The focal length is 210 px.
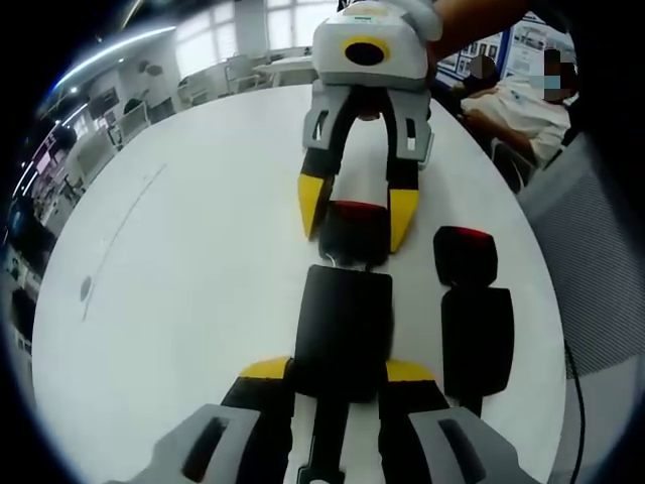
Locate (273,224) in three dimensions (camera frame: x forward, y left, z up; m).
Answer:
(0.180, 0.051, 0.030)

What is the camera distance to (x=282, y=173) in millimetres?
220

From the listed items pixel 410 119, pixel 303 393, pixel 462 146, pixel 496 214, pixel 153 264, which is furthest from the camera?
pixel 462 146

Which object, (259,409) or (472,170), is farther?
(472,170)

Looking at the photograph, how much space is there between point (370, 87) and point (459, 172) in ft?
0.58

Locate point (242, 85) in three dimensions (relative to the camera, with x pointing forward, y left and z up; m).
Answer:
(1.687, 1.033, 2.005)

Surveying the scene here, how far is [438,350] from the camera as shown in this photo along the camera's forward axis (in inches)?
4.83

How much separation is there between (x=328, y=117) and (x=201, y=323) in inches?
7.25

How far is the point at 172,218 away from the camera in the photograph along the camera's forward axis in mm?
190

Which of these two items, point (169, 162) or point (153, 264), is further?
point (169, 162)

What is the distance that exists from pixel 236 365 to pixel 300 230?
0.12 meters

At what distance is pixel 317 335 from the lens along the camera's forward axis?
100mm

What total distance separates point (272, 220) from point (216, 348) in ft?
0.38

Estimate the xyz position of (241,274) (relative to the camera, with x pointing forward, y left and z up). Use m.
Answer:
(0.154, 0.070, -0.012)

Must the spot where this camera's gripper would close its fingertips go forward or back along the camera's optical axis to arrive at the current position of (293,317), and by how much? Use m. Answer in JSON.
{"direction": "forward", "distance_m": 0.022}

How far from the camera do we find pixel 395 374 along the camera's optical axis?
0.279ft

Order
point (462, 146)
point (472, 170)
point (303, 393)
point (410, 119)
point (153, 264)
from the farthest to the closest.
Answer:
point (462, 146), point (472, 170), point (153, 264), point (410, 119), point (303, 393)

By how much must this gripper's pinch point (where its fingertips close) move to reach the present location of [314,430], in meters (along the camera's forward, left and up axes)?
(-0.025, 0.013, -0.037)

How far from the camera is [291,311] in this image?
140 millimetres

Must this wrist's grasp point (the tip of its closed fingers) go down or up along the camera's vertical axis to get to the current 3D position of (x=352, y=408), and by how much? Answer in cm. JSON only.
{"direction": "down", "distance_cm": 3.2}

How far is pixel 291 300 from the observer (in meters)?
0.14

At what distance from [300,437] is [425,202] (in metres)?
0.23

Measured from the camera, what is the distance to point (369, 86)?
12.5 cm

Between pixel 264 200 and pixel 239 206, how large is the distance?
2.7 cm

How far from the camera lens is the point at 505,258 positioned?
0.530 ft

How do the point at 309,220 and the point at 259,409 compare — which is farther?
the point at 309,220

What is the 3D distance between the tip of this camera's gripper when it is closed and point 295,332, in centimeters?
3.3
